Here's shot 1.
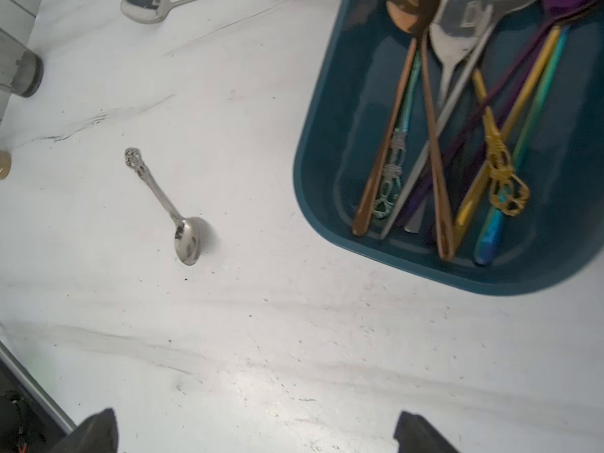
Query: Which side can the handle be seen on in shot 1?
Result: Left
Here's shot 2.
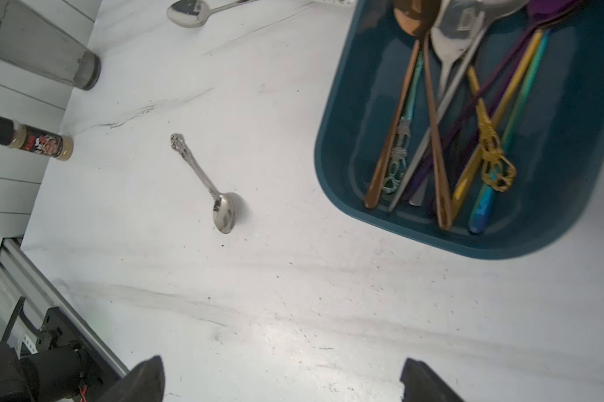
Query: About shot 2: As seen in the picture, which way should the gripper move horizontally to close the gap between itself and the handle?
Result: Left
